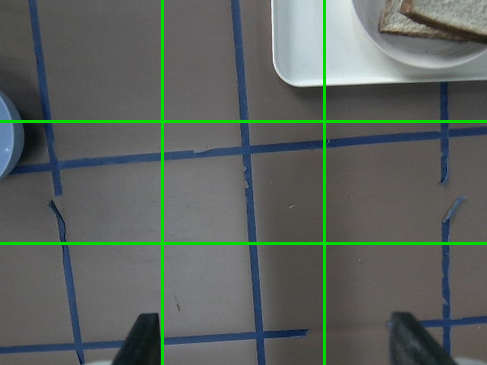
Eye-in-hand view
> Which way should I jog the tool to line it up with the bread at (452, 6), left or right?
Right.
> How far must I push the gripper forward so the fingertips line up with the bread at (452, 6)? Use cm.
27 cm.
